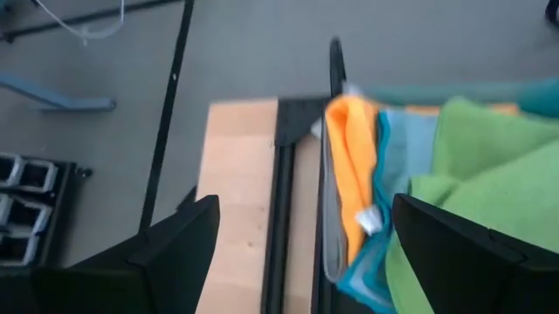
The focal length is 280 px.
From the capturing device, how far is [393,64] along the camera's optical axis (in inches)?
47.03

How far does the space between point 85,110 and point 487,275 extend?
7.156 ft

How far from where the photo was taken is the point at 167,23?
1734mm

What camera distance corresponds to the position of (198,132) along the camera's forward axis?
1459mm

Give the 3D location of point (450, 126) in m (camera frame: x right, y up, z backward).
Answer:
(0.141, 0.028, -0.236)

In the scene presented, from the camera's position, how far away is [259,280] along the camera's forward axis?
0.324 m

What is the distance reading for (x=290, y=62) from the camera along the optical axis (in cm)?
137.1

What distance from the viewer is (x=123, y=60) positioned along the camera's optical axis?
70.40 inches

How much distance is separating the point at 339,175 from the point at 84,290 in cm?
21.3

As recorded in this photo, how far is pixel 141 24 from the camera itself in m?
1.815

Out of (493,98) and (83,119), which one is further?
(83,119)

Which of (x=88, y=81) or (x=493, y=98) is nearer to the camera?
(x=493, y=98)

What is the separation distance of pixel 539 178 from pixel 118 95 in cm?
197.9

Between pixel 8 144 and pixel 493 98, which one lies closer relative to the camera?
pixel 493 98

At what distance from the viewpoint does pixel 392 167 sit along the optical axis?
0.250m

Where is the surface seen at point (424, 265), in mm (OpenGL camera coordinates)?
(44, -33, -87)

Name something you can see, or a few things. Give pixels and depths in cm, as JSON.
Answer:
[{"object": "pale blue towel", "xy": [406, 143], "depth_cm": 26.0}, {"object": "yellow-orange towel", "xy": [355, 170], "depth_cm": 23.9}]

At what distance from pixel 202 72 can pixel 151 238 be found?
5.276ft
